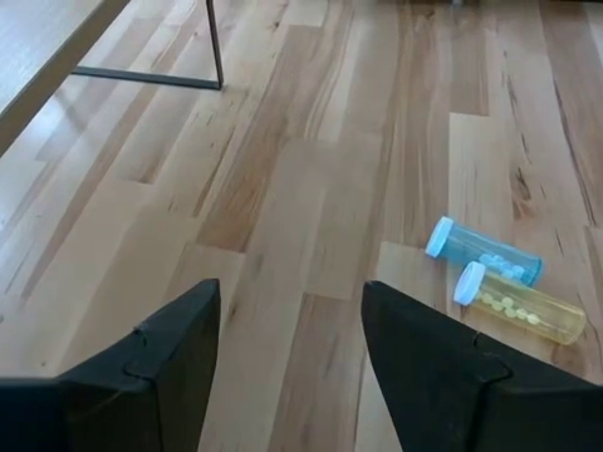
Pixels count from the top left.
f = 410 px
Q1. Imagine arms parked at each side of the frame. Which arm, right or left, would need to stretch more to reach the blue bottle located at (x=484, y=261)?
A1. left

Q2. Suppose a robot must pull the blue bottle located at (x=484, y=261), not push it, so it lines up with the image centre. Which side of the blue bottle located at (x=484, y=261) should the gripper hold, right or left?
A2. left

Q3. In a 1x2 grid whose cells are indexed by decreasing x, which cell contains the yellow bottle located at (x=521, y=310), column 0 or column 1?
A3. column 0

